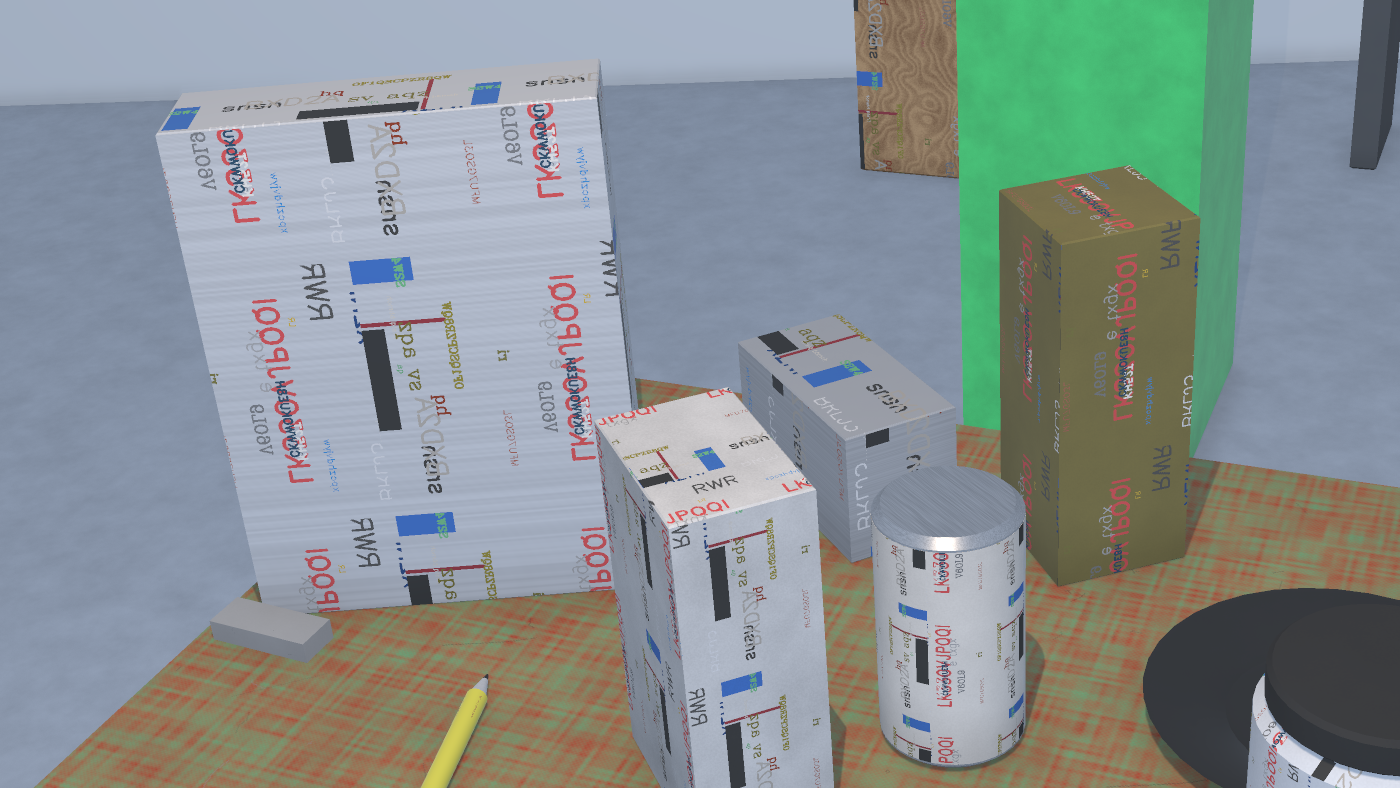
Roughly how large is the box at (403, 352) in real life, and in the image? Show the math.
Actual span ≈ 27.4 cm
Edge pixels: (380, 77), (424, 603)
Span in pixels = sqrt((424 - 380)^2 + (603 - 77)^2) = 528 px
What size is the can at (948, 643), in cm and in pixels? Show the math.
Actual span ≈ 13.3 cm
Edge pixels: (948, 466), (948, 766)
Span in pixels = 766 - 466 = 300 px
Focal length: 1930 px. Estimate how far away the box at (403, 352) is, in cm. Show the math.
Distance from the camera = focal length * actual span / span in pixels = 1930 * 27.4 / 528 = 100.2 cm
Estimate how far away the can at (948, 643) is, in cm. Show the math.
Distance from the camera = focal length * actual span / span in pixels = 1930 * 13.3 / 300 = 85.6 cm
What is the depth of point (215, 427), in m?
2.638
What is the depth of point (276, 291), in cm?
91.9
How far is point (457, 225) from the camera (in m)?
0.904
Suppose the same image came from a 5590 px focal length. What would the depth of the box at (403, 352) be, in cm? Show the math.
Distance from the camera = focal length * actual span / span in pixels = 5590 * 27.4 / 528 = 290.1 cm
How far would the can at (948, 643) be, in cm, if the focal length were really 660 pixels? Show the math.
Distance from the camera = focal length * actual span / span in pixels = 660 * 13.3 / 300 = 29.3 cm
